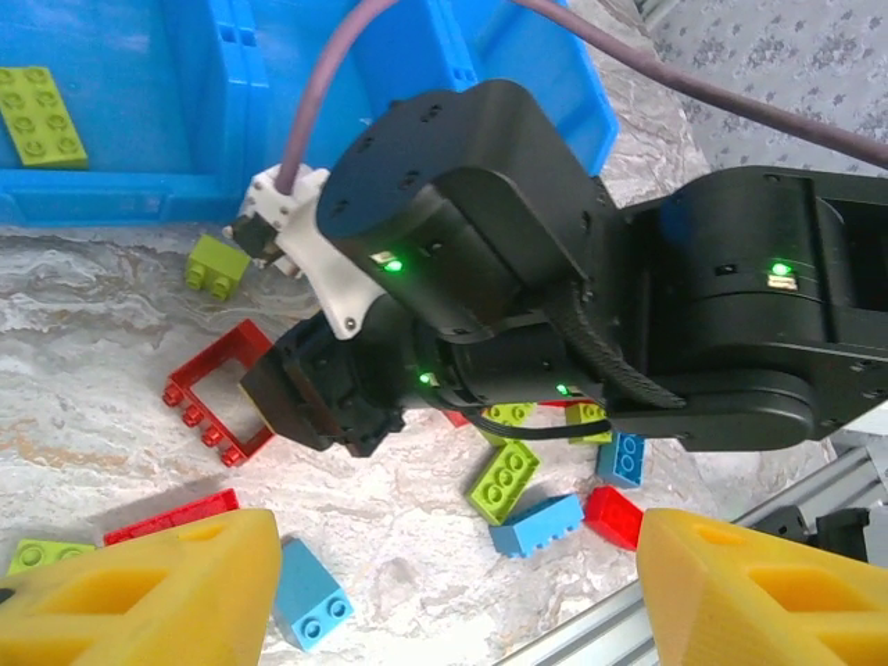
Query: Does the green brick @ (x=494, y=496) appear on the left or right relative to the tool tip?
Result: My answer: right.
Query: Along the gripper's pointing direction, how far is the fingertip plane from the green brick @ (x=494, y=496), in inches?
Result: It's 9.5 inches.
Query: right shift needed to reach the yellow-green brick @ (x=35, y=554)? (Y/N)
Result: N
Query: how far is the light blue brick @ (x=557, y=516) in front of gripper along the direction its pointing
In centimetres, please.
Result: 22.9 centimetres from the fingertips.
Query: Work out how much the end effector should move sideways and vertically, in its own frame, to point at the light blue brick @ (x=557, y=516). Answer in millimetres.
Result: Aligning the claw with the light blue brick @ (x=557, y=516) in the tool frame takes 73 millimetres right and 217 millimetres down.
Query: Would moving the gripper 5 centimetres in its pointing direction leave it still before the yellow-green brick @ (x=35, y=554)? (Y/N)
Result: Y
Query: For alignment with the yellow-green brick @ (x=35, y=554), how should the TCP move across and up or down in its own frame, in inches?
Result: The alignment correction needed for the yellow-green brick @ (x=35, y=554) in the gripper frame is 7.8 inches left and 5.2 inches down.
